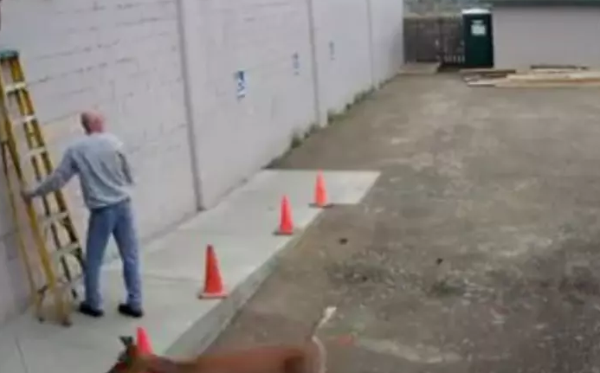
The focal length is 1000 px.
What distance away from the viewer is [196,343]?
7413mm

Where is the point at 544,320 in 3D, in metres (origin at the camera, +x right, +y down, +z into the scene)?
(1.94, 1.07, 7.97)

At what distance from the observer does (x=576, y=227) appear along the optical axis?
1089 centimetres

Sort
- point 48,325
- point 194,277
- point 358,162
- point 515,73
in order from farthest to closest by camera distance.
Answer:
point 515,73, point 358,162, point 194,277, point 48,325

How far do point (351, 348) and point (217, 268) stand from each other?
1437 mm

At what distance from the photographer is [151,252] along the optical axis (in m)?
9.68

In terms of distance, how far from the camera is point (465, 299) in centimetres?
858

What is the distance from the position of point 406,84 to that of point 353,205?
49.1 feet

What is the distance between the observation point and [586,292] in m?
8.67

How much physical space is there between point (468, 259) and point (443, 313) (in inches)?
65.0

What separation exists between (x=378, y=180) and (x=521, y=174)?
1.99 metres

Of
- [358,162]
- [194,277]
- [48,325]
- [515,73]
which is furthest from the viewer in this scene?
[515,73]

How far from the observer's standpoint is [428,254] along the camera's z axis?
10.0m

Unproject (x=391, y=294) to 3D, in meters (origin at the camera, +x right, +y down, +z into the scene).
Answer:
(0.80, 0.95, 8.77)

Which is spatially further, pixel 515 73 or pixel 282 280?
pixel 515 73

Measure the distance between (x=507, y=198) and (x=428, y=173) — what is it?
1.98 meters

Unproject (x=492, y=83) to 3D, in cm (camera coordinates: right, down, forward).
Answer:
(486, -260, 2534)

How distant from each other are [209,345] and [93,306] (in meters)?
0.92

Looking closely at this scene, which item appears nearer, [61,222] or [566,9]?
[61,222]

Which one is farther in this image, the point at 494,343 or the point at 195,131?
the point at 195,131

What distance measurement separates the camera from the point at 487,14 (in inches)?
1140

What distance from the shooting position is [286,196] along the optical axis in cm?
1251

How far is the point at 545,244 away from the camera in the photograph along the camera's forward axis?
1022 centimetres
